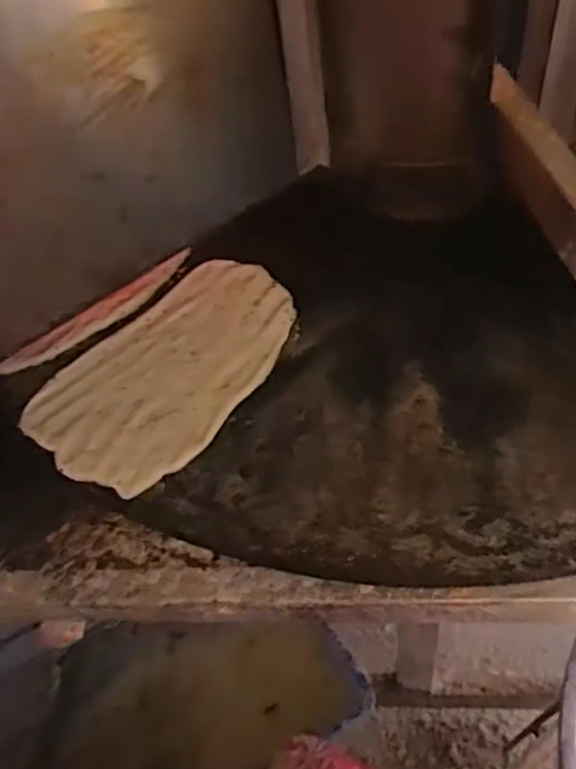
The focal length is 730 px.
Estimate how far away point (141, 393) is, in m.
0.653
